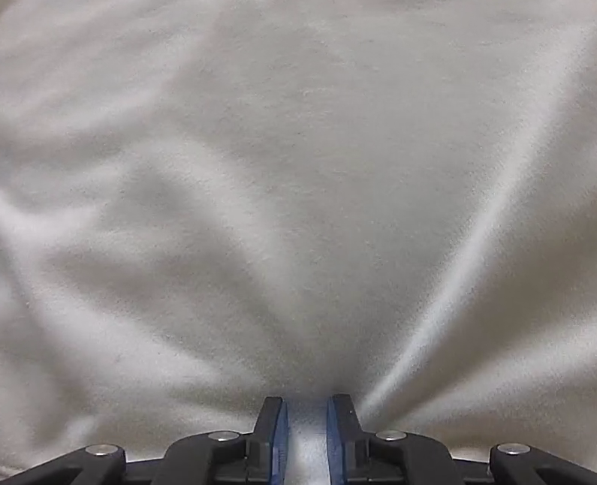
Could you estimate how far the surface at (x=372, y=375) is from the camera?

About 14.8 cm.

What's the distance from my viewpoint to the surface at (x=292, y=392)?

Estimated at 15.3 cm.

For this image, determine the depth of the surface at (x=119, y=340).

Estimated at 17.0 cm.

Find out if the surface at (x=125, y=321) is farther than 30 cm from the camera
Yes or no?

no

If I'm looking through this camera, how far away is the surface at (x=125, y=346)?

16.9 cm.

